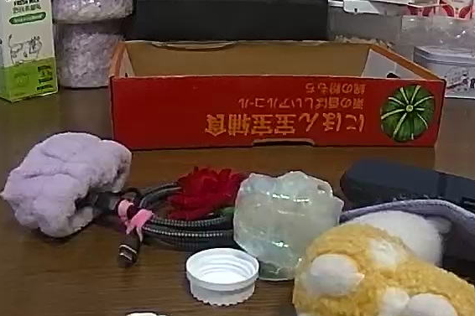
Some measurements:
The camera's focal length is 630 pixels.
(1) Which of the red flower at column 186, row 209 or the white bottle cap at column 221, row 274 survives longer if the picture is cropped upward from its bottom?
Solution: the red flower
(2) Plotting raw top-origin pixel (x, y) centers on a standard y-up chart, which point sits nearer the chart's bottom, the white bottle cap at column 221, row 274 or the red flower at column 186, row 209?
Solution: the red flower
